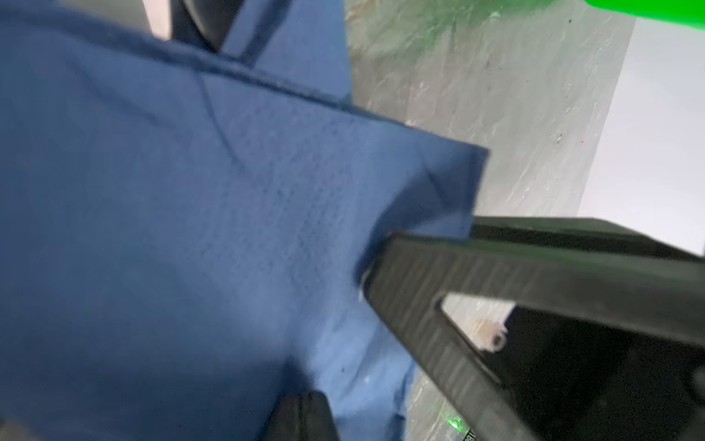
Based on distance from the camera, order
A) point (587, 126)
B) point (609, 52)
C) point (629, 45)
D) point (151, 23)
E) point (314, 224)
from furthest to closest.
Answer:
1. point (629, 45)
2. point (587, 126)
3. point (609, 52)
4. point (314, 224)
5. point (151, 23)

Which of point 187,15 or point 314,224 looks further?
point 314,224

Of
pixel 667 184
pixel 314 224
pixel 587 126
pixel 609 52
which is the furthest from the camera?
pixel 667 184

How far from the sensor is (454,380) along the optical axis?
9.1cm

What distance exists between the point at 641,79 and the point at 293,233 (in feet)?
1.522

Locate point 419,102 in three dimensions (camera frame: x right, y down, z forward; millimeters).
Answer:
(19, -34, 120)

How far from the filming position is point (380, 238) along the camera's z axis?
10.1 centimetres

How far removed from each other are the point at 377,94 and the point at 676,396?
0.085 metres

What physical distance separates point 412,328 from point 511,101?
0.131m

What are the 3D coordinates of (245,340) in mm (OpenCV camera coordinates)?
(-22, 23, 77)

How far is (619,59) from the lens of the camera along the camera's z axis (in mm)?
383

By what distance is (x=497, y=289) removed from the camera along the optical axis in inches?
3.38

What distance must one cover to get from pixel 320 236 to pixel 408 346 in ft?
0.101

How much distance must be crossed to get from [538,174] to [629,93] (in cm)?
23.9

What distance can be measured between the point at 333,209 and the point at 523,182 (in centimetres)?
19.2

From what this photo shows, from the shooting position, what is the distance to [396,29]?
0.326 feet

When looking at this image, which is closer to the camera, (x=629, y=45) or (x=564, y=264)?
(x=564, y=264)

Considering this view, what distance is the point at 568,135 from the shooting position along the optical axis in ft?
0.998

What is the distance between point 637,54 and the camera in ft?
1.327

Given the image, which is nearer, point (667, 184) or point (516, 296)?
point (516, 296)

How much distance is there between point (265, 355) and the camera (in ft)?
0.271

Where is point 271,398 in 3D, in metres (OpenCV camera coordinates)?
(-0.019, 0.038, 0.088)

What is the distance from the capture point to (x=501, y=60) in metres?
0.160
